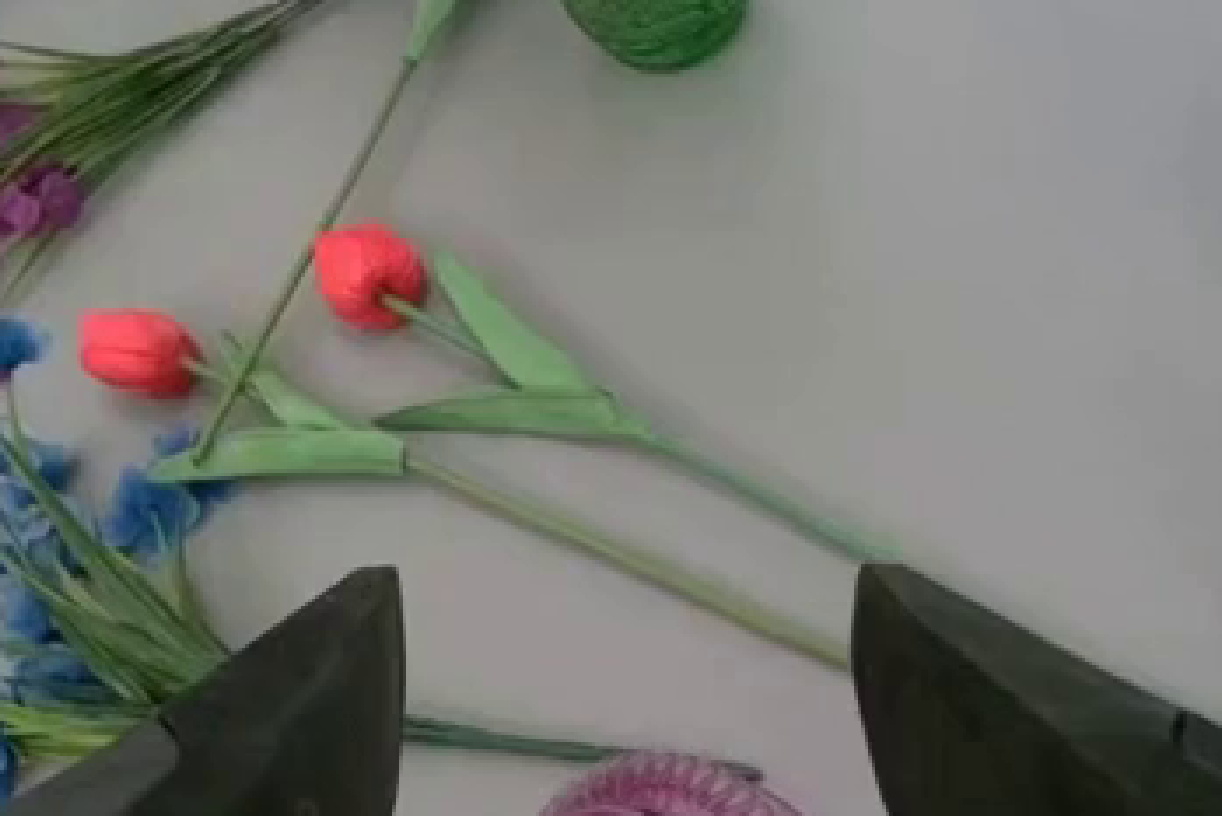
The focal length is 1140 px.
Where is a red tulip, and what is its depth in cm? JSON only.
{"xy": [365, 260], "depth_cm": 39.8}
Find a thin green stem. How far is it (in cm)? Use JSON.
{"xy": [646, 565], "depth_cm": 34.9}
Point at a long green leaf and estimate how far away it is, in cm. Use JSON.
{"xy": [530, 362], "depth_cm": 37.6}
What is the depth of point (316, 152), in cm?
46.5
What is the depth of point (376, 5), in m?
0.487
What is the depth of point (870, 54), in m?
0.398
